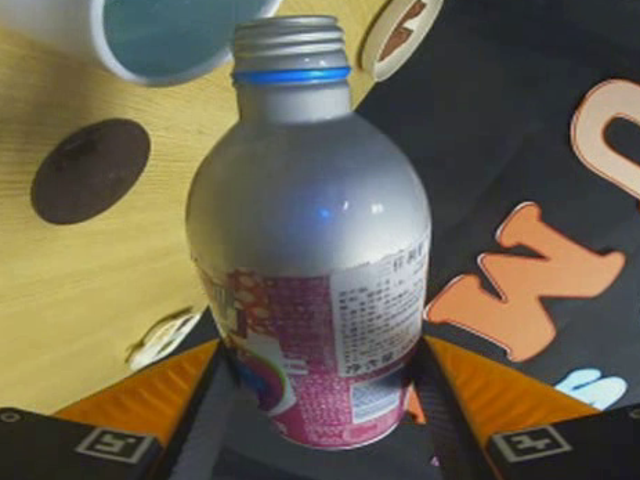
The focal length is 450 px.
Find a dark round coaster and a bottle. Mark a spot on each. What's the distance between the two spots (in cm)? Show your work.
Dark round coaster: at (91, 170), depth ≈ 28.6 cm
Bottle: at (307, 224), depth ≈ 9.8 cm
Gap in the image plane ≈ 15.6 cm
Depth gap = 28.6 - 9.8 = 18.8 cm
Straight-line distance = √(gap in the image plane² + depth gap²) = √(15.6² + 18.8²) = 24.4 cm
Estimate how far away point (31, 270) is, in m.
0.271
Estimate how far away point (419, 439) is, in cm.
74.1
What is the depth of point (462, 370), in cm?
11.5
